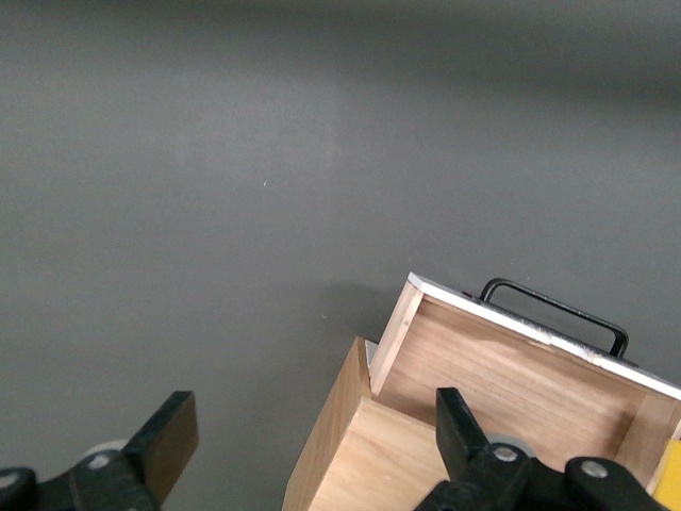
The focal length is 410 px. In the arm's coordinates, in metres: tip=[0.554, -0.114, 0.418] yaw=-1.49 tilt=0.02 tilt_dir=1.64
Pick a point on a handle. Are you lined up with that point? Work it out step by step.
Handle: at (620, 343)
Going straight down, the gripper lands at: (343, 277)
Error right in the image ≈ 0.308 m
Error up in the image ≈ -0.061 m
Image right, in the arm's axes = (cos(yaw), sin(yaw)) = (cos(-1.49), sin(-1.49)) = (0.081, -0.997)
Image up, in the arm's axes = (-sin(yaw), cos(yaw)) = (0.997, 0.081)
Move = error right * image right + error up * image up = 0.308 * (0.081, -0.997) + (-0.061) * (0.997, 0.081) = (-0.036, -0.312) m
New position = tip + move = (0.554, -0.114) + (-0.036, -0.312) = (0.518, -0.426) m
Length of the move = sqrt((-0.036)^2 + (-0.312)^2) = 0.314 m
Lined up (within 0.02 m)? 0.314 >= 0.02, so no
